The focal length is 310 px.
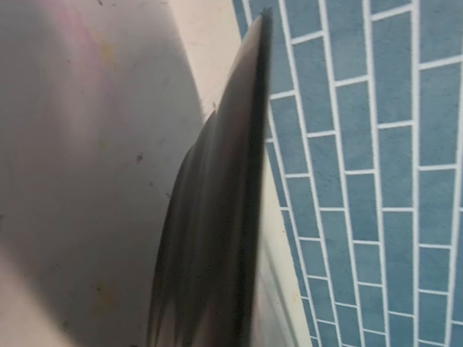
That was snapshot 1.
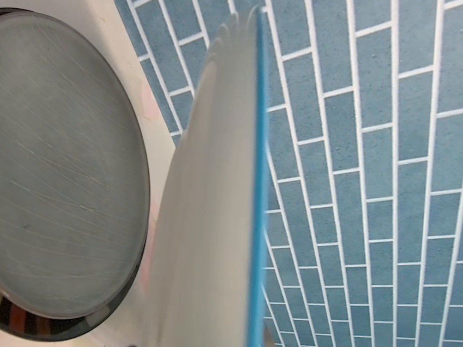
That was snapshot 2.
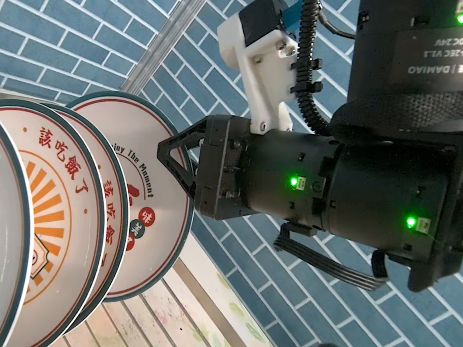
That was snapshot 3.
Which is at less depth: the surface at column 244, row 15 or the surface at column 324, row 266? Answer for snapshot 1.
the surface at column 244, row 15
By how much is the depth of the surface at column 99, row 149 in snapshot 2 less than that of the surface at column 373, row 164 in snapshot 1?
234mm
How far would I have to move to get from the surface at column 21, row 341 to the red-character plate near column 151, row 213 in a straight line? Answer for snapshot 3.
150mm
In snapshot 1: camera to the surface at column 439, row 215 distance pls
498mm
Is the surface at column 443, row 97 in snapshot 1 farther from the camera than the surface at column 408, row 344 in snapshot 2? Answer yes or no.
no
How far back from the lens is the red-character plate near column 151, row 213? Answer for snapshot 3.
303mm
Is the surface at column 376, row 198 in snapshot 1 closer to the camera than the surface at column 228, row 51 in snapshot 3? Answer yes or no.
no
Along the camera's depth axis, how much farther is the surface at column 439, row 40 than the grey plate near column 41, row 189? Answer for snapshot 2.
229mm
